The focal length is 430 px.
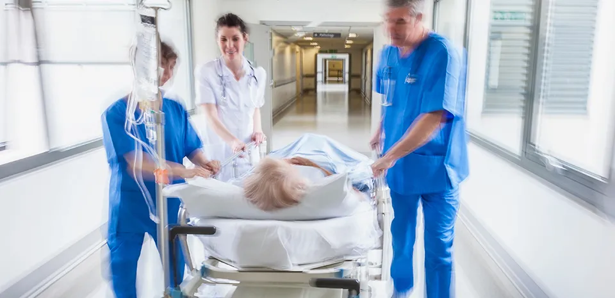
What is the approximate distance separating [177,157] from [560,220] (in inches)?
65.1

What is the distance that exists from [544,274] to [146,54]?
198 cm

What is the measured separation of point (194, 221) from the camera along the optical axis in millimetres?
1435

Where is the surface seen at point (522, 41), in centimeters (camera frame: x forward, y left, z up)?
(272, -136, 68)

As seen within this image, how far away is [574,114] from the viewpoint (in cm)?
210

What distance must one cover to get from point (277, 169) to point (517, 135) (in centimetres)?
189

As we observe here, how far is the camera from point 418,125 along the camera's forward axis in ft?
5.42

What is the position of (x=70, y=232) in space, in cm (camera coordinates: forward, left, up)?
(241, 134, -47)

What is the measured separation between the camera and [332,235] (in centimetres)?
129

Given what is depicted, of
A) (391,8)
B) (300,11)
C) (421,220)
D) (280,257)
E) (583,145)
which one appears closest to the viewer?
(280,257)

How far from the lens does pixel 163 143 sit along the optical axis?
1.27 m

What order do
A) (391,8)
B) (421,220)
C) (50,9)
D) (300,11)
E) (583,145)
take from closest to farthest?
(391,8) < (583,145) < (50,9) < (421,220) < (300,11)

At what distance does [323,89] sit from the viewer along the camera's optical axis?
2088 centimetres

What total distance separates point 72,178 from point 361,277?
1.89 metres

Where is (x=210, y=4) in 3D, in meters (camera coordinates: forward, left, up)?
(4.98, 1.13, 1.67)

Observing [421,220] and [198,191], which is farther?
[421,220]

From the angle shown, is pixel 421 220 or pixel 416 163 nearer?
pixel 416 163

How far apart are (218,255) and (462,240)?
211cm

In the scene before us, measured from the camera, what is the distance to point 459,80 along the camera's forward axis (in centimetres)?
173

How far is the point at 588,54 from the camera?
76.9 inches

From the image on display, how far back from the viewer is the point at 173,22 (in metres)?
4.46

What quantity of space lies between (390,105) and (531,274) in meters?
1.16

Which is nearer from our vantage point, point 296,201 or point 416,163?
point 296,201
